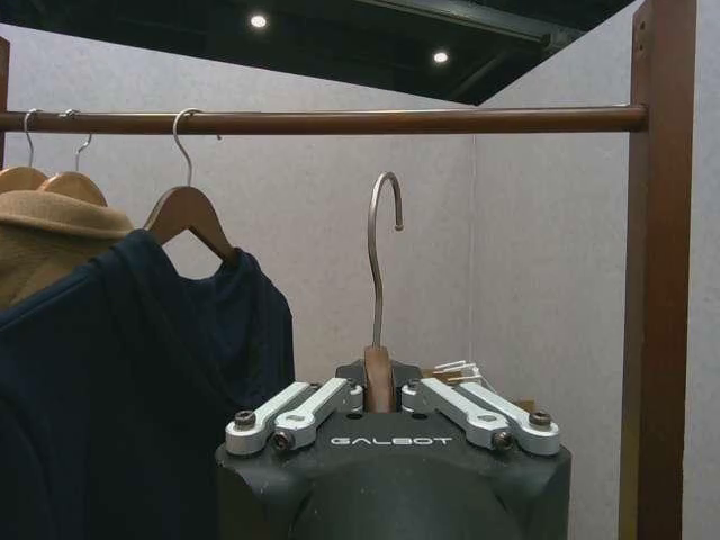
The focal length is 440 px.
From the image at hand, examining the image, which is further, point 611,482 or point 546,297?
point 546,297

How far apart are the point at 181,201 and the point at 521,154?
179.0 centimetres

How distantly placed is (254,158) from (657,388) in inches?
75.15

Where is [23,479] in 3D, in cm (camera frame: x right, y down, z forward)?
(-21.9, 13.6, 28.9)

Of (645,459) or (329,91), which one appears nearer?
(645,459)

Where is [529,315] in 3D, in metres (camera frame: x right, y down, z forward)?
(0.717, 0.176, 1.822)

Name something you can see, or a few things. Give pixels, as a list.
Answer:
- hanger [379, 295]

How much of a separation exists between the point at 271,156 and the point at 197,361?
1.77m

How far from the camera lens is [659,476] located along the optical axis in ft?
1.28

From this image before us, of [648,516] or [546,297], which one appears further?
[546,297]

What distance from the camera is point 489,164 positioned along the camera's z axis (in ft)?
7.13

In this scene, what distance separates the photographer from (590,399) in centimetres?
148.8

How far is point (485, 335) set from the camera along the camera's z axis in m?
2.12

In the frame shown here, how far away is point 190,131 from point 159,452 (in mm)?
330

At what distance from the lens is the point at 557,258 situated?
1.68m

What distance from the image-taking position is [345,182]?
7.049 feet

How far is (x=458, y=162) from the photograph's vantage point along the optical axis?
2.30m

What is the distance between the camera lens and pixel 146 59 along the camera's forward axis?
1877 millimetres
